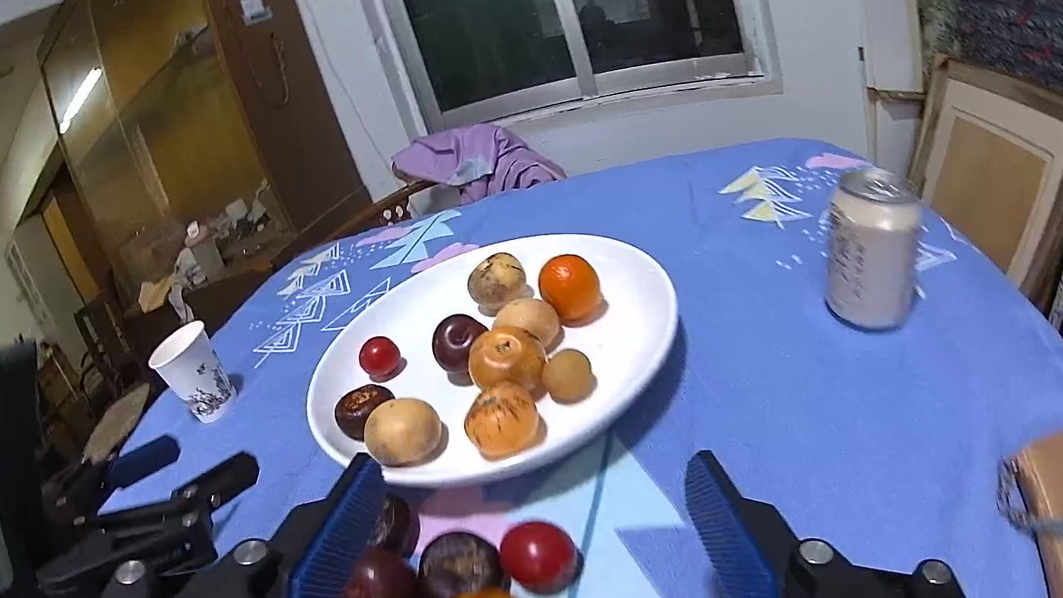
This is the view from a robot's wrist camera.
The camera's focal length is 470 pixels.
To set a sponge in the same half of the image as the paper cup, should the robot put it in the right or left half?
left
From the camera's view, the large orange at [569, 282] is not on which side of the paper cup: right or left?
left
